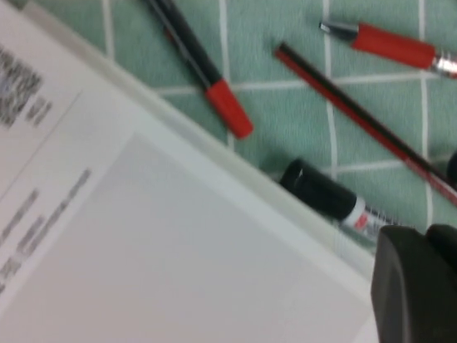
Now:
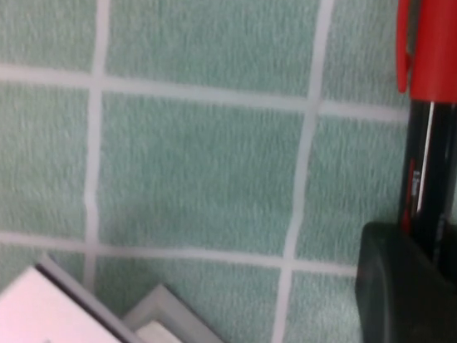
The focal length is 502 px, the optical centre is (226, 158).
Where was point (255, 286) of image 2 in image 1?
[84, 11]
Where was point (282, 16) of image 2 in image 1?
out of view
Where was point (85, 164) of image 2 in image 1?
out of view
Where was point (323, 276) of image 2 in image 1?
out of view
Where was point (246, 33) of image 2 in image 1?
out of view
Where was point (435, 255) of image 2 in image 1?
on the gripper
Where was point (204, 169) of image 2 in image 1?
out of view
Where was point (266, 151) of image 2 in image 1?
out of view
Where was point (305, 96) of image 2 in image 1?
out of view
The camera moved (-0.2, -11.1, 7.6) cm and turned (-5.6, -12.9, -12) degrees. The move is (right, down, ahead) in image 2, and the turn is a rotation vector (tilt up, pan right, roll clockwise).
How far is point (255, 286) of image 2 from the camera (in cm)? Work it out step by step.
Match in image 1: (84, 11)
Lens distortion: small
Corrected for the turn = (84, 11) rotated by (5.6, 12.9, 12) degrees = (236, -53)
Disparity in y = -53 - 286 = -339 px
Pixels from centre = -53 - 158 = -211 px
Depth = (focal length * move down - pixels from centre * move ahead) / disparity = (502 * (-11.1) - (-211) * 7.6) / (-339) = (-5572.2 - (-1603.6)) / (-339) = -3968.6 / (-339) = 11.7 cm
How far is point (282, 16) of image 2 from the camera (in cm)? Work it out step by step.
Match in image 1: out of view, so can't triangulate
Depth by eye: about 10.5 cm
